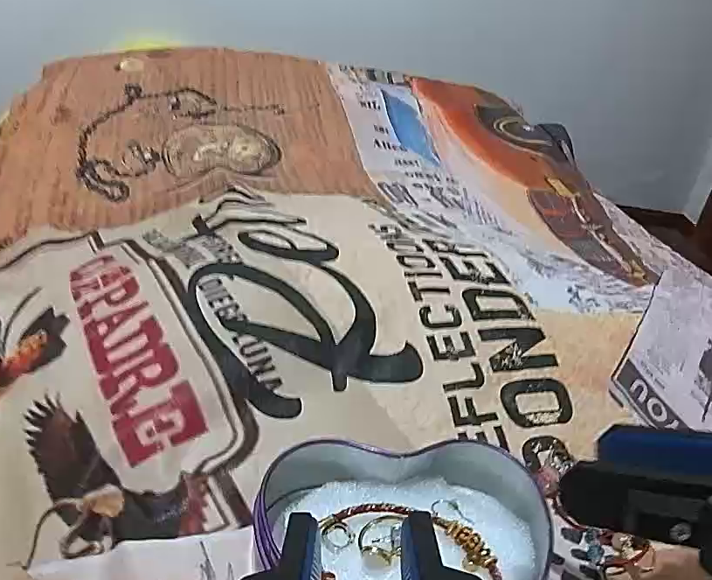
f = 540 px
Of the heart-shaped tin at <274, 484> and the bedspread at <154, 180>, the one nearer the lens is the heart-shaped tin.
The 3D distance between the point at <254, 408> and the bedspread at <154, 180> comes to three hundred sixty-one millimetres.
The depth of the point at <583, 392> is two hundred seventy-two millimetres.
